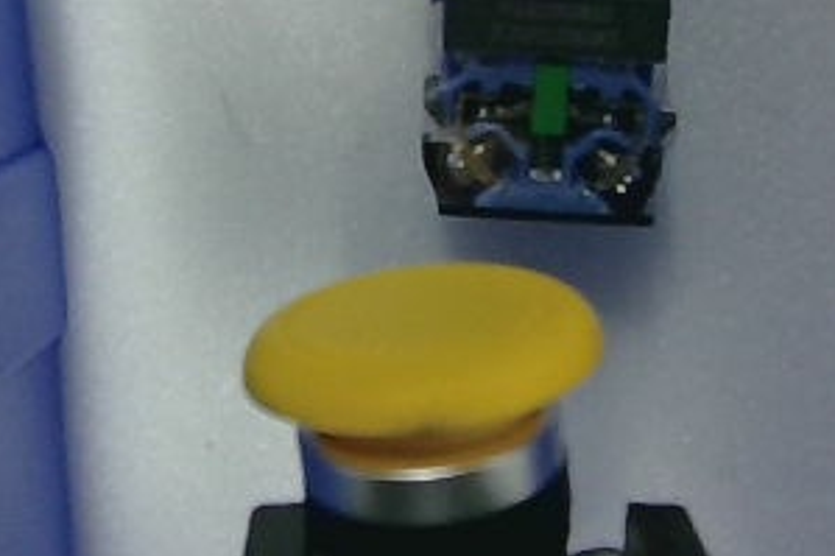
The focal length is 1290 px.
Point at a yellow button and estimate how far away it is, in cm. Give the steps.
Location: (445, 353)
Opposite edges: (247, 353), (601, 353)
Size in the image = 601 - 247 = 354 px
Actual size: about 4.2 cm
Depth = focal length * actual size / size in the image = 1290 * 4.2 / 354 = 15.3 cm
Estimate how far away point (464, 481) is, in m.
0.139
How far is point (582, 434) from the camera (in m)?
0.226
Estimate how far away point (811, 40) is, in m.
0.215
